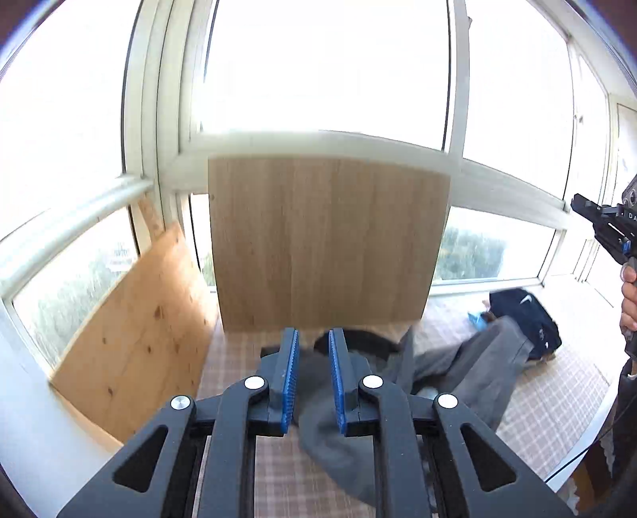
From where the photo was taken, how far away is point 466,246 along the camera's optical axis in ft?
2.424

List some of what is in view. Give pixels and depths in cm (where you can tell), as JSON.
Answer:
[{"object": "grey garment", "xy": [470, 371]}, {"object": "light wooden board", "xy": [327, 243], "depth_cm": 51.4}, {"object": "checked table", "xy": [557, 399]}, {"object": "pine board", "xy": [135, 331], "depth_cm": 29.7}]

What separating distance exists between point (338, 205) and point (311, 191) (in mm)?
63

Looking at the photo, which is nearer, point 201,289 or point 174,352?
point 174,352

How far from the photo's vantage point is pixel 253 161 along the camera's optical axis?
1.373 feet

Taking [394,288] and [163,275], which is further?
[394,288]

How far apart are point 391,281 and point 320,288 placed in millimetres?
181

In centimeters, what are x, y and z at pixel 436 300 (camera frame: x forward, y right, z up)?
(75.2, 40.2, -10.1)

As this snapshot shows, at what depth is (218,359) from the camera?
1.578 ft

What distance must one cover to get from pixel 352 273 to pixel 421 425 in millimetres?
499

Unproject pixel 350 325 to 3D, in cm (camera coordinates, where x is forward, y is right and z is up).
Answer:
(62.3, 8.8, -14.2)

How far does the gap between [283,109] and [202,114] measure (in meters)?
0.172

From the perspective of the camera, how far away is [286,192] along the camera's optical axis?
1.492ft

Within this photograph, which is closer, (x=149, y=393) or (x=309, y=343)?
(x=149, y=393)

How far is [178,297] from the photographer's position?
17.58 inches

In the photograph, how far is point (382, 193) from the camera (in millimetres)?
489

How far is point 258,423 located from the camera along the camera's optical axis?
0.064 meters

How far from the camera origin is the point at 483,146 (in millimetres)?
546
